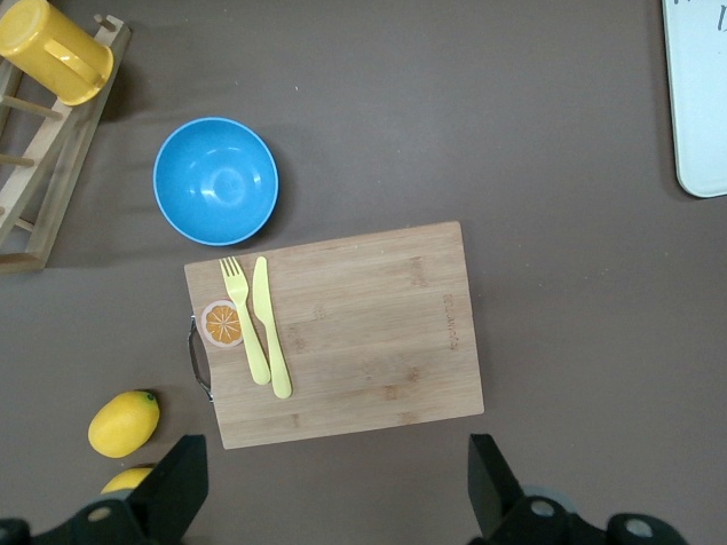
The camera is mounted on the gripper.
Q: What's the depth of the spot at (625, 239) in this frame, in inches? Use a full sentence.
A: By my estimate, the spot at (625, 239) is 20.5 inches from the camera.
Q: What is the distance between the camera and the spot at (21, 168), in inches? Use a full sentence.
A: The spot at (21, 168) lies at roughly 18.0 inches from the camera.
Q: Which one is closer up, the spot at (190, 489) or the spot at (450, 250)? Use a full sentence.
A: In this photo, of the spot at (190, 489) and the spot at (450, 250), the one closer to the camera is the spot at (190, 489).
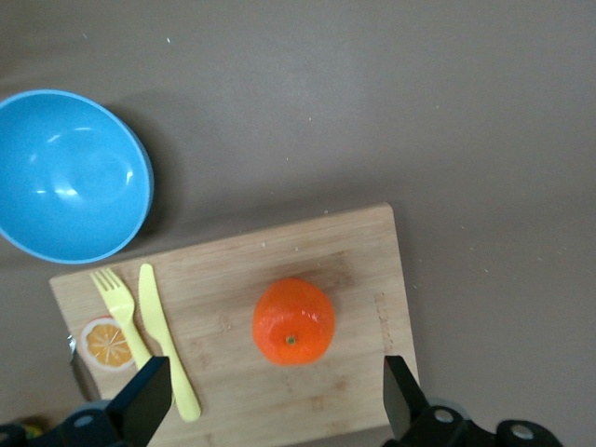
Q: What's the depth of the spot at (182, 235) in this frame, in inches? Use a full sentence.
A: By my estimate, the spot at (182, 235) is 13.5 inches from the camera.
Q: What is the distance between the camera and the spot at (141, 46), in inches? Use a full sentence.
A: The spot at (141, 46) lies at roughly 12.0 inches from the camera.
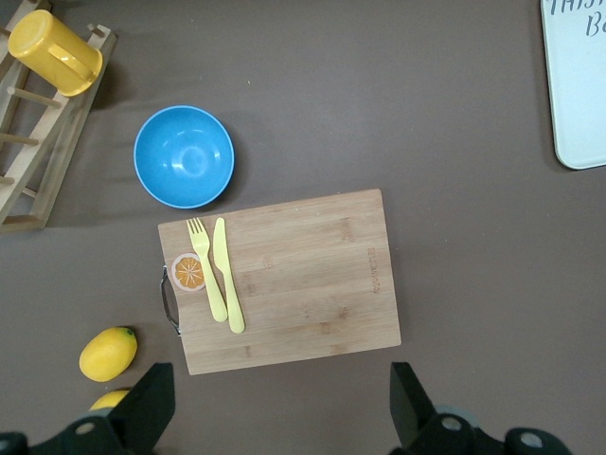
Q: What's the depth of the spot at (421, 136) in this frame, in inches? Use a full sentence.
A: By my estimate, the spot at (421, 136) is 20.7 inches from the camera.
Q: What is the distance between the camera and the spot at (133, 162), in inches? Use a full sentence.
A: The spot at (133, 162) lies at roughly 21.2 inches from the camera.
